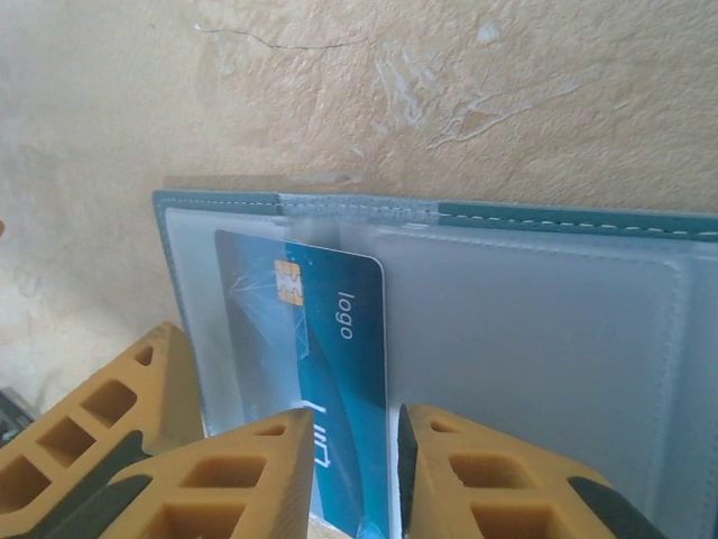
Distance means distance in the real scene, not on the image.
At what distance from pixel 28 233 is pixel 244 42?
20.7 cm

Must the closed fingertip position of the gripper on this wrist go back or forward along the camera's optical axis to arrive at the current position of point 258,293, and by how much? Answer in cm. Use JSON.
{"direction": "forward", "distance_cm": 3.2}

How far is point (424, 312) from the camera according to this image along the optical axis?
96 millimetres

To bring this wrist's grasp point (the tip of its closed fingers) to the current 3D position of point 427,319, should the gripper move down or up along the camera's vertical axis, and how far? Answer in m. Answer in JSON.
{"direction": "up", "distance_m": 0.022}

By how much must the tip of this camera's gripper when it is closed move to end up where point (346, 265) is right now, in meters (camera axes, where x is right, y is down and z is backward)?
(-0.003, -0.034, -0.009)

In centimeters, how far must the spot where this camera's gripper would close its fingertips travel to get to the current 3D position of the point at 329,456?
3.8

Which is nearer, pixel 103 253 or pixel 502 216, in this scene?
pixel 502 216

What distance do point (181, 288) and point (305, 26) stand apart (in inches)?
3.88

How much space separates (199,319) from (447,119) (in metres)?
0.11

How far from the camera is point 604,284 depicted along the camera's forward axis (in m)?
0.07

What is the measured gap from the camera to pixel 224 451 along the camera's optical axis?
7.2 cm

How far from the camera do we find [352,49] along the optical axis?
9.1 cm

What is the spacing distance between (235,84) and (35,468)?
3.98 inches

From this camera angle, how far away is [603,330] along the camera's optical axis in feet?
0.25

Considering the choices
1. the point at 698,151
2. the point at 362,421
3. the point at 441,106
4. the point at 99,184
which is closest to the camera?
the point at 698,151

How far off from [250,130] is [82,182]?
0.11 m

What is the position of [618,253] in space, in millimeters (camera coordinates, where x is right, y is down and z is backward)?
(43, -2, -72)

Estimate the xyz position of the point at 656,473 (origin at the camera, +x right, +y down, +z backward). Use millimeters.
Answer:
(53, 36, -77)

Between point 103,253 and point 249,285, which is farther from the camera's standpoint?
point 103,253

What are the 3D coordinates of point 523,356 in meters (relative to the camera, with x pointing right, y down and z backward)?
(0.033, 0.018, -0.087)

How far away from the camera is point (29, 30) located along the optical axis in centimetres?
17.2

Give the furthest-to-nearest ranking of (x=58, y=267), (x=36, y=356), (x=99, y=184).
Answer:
(x=36, y=356)
(x=58, y=267)
(x=99, y=184)

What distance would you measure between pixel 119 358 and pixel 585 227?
0.11 meters

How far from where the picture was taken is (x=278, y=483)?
6.3 centimetres

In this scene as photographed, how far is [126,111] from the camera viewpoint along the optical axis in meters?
0.15

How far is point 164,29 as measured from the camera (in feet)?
0.41

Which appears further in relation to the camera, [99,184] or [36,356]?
[36,356]
